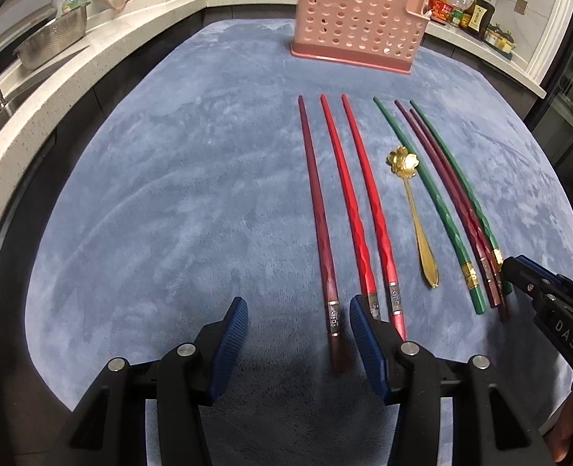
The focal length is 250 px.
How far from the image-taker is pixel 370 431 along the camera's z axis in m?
0.102

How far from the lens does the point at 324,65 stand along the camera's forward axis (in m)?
0.279

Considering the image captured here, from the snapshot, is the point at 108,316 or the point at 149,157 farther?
the point at 149,157

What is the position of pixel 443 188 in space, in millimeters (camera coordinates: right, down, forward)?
(138, -40, 187)

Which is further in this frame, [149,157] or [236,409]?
[149,157]

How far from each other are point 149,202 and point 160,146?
0.202 ft

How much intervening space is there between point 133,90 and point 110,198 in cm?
19.1

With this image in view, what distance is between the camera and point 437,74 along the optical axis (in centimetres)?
31.9

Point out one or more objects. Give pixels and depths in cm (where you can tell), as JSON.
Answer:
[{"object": "white counter", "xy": [72, 65]}, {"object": "gold spoon", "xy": [412, 211], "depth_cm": 17.2}, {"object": "dark red chopstick", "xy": [319, 224], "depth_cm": 16.1}, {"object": "blue mat", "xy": [174, 215], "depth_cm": 16.2}, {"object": "metal basin", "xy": [52, 41]}]

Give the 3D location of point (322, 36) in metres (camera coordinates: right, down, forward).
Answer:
(0.045, -0.265, 0.260)

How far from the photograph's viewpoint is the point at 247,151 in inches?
7.53

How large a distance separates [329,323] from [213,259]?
0.259ft

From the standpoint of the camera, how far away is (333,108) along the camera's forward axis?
8.91 inches

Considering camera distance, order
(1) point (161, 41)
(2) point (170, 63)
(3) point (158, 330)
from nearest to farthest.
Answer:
(3) point (158, 330) → (2) point (170, 63) → (1) point (161, 41)

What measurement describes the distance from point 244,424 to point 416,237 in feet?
0.534

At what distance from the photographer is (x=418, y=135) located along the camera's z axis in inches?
8.50

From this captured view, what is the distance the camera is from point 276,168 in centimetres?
18.4

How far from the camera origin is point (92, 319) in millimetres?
124
